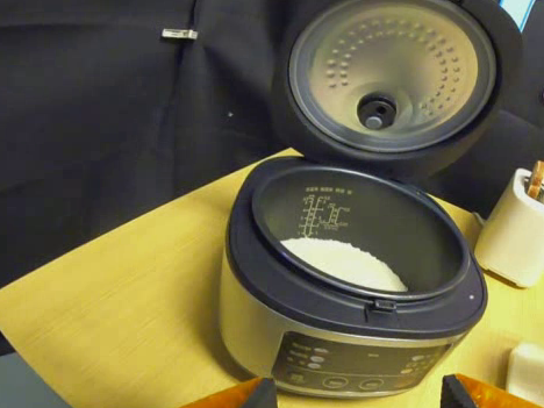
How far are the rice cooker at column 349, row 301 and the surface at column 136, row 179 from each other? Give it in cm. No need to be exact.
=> 86
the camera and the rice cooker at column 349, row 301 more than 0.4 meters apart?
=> no
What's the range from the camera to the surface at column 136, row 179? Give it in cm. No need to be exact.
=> 97
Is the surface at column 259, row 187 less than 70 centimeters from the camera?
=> yes
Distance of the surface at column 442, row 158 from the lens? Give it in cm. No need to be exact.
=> 37
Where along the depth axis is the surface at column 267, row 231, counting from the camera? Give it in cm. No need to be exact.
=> 27
